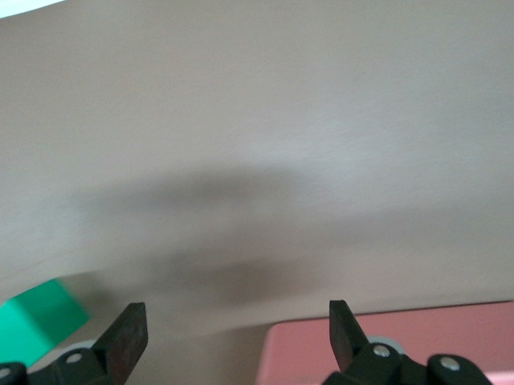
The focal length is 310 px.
hmm, the pink tray located at (475, 332)... left of my hand or right?
Answer: right
Tool tip moves 1 in along its heading. Still short of the pink tray located at (475, 332) afterwards? Return a boolean.
Answer: true
Where is the pink tray located at (475, 332) vertically relative to where my hand is pointing, in the wrist camera image?
Answer: down: 1.8 in
